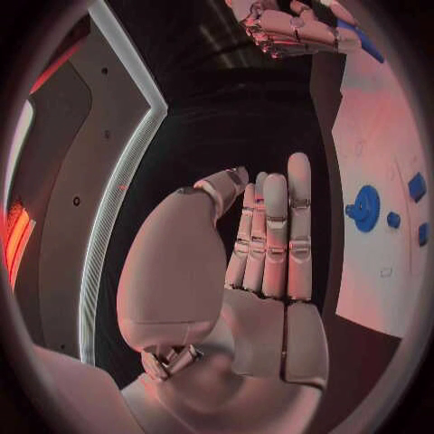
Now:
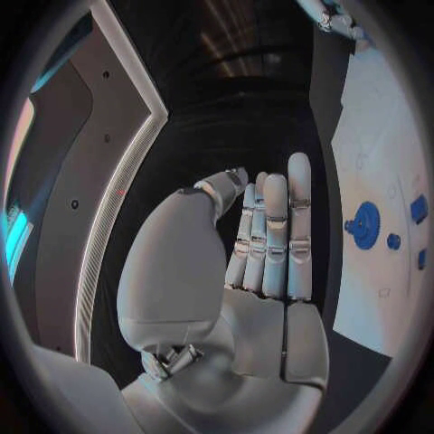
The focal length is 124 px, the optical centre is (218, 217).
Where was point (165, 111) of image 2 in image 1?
[164, 105]
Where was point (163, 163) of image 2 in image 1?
[163, 157]
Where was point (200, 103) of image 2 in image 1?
[199, 96]
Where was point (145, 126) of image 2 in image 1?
[144, 120]
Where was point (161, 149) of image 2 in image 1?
[161, 143]
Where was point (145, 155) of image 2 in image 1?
[145, 150]
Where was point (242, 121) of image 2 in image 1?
[243, 113]
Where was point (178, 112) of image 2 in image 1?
[178, 105]
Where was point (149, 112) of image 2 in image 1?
[149, 107]
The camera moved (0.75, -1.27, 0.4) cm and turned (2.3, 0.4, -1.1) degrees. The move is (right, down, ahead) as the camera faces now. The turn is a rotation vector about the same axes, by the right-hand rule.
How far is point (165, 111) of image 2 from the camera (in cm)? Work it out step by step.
Same point in image 1: (164, 105)
Lens distortion: too large to triangulate
Depth by eye ≈ 121.5 cm
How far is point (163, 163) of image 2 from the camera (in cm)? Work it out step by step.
Same point in image 1: (163, 157)
Lens distortion: too large to triangulate
Depth by eye ≈ 101.4 cm
